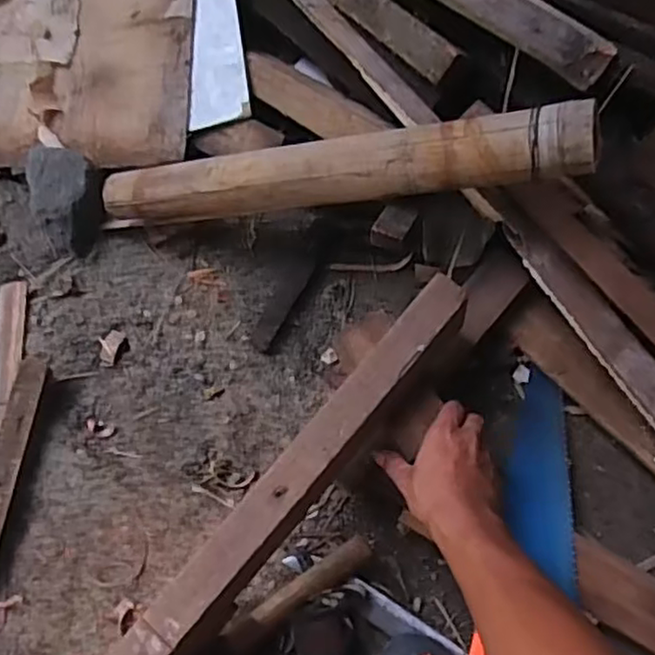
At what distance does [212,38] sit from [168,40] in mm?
58

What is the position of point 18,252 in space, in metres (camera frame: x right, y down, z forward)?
(-0.391, -0.093, 0.873)

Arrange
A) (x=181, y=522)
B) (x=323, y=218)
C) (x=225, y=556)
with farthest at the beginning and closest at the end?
(x=323, y=218)
(x=181, y=522)
(x=225, y=556)

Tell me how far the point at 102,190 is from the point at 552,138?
0.502 meters

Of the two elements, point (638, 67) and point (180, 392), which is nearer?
point (638, 67)

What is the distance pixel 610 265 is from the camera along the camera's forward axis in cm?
68.5

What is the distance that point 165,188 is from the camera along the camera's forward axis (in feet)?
2.522

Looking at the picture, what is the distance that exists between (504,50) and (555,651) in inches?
22.86

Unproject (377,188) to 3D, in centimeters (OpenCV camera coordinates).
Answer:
(4.9, -13.4, 67.4)

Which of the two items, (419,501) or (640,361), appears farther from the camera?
(640,361)

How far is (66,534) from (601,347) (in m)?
0.595

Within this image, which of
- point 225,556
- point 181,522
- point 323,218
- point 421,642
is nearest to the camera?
point 225,556

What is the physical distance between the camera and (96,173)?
2.727ft

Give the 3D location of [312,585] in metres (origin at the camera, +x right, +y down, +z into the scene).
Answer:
(-0.015, 0.260, 0.666)

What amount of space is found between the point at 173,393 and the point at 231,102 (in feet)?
1.168

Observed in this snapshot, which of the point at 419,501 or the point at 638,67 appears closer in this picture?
the point at 419,501

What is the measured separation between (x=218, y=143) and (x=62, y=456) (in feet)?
1.350

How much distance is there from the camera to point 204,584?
1.770 feet

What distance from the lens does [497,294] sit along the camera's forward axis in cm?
73.6

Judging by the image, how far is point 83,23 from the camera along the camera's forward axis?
88.4 cm

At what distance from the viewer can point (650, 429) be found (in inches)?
27.49

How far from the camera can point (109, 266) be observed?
0.843 m

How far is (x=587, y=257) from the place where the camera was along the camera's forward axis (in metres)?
0.690
